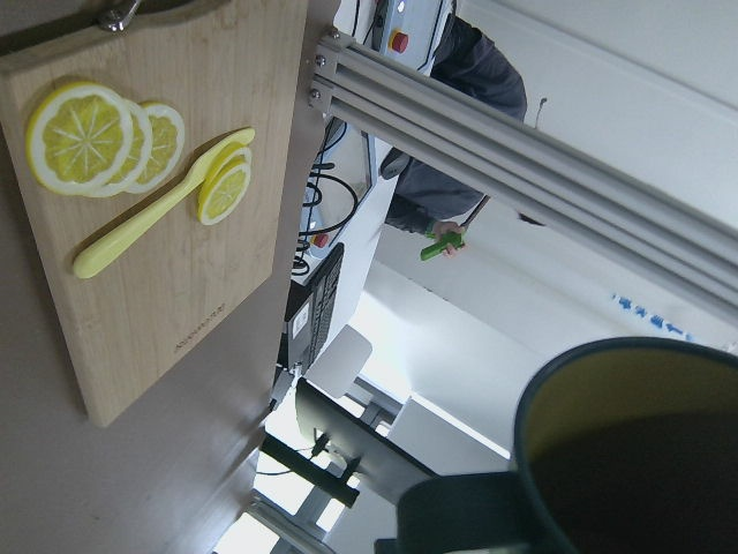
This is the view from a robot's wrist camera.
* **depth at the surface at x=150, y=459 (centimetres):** 62.8
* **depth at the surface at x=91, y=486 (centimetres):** 53.0
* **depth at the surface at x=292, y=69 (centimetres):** 43.2
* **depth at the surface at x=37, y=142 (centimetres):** 24.9
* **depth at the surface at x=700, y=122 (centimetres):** 210.7
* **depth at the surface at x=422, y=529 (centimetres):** 12.3
